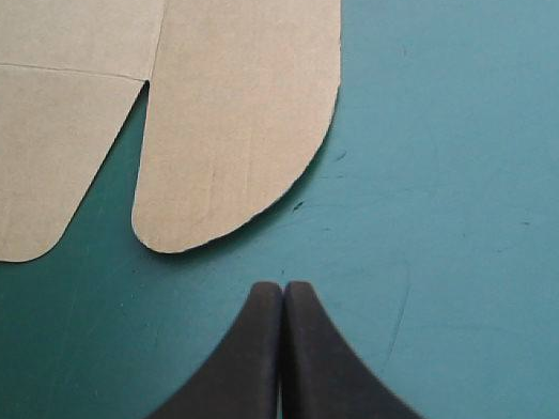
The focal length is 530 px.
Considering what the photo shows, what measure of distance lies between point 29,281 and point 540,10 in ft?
0.955

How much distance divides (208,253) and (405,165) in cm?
10.2

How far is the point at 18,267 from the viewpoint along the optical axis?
24.1cm

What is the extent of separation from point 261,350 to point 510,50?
0.806 feet

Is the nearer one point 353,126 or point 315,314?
point 315,314

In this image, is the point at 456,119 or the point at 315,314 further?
the point at 456,119

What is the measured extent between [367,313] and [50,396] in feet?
0.444

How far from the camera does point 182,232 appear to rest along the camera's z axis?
0.799 ft

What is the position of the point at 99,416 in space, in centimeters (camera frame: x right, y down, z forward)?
(-7.2, 8.3, 21.9)

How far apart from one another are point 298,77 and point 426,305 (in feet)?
0.420

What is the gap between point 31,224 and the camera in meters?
0.246

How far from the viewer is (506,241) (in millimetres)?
240

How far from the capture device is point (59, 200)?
0.250 metres

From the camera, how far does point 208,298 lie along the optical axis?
234 mm

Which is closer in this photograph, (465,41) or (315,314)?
(315,314)

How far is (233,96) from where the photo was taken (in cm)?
26.7

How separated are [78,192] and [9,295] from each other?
0.054 m

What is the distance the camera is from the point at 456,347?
22.5 centimetres

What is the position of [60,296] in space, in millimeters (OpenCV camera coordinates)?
(-97, 38, 236)

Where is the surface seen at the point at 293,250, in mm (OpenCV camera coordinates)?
(6, 19, 240)

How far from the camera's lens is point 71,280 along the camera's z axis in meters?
0.238
